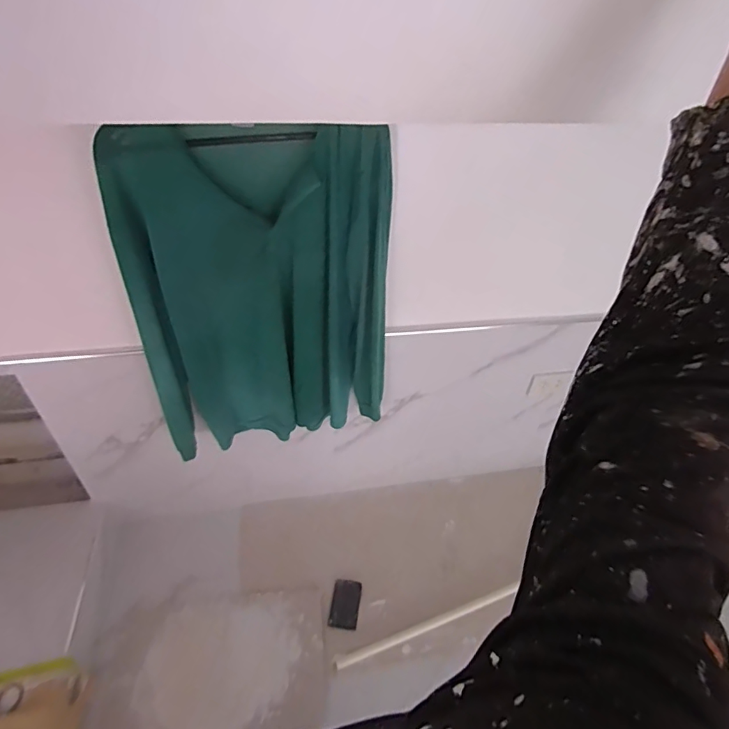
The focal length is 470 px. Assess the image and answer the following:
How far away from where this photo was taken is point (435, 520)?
1.358m

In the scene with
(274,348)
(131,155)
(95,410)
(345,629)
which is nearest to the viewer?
(131,155)

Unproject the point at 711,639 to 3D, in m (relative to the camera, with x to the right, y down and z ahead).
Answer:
(0.128, 0.102, 0.174)

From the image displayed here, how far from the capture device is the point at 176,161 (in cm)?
68.5

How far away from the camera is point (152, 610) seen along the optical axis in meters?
1.191

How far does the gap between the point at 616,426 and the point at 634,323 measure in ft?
0.244

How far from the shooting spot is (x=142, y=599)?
1.204m

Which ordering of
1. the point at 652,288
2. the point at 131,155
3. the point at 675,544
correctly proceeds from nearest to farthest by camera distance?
1. the point at 675,544
2. the point at 652,288
3. the point at 131,155

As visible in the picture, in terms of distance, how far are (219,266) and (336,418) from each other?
0.472 m

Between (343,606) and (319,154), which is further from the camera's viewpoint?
(343,606)

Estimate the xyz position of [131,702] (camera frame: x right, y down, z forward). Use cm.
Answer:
(-52.3, 75.9, 105.9)

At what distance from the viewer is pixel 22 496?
1338mm

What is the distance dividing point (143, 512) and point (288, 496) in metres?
0.404

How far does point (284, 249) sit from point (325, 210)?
0.327ft

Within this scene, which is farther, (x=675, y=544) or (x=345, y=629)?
(x=345, y=629)

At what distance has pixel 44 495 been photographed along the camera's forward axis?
1360 millimetres

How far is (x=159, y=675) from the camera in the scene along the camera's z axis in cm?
109.5

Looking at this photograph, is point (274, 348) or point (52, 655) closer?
point (274, 348)

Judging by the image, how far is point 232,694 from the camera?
1073mm

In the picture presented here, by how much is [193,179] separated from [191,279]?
0.177 metres

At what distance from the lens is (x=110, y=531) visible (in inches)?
50.70

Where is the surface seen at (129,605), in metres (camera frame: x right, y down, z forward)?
(-0.596, 0.610, 1.194)

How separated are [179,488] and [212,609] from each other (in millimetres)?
343
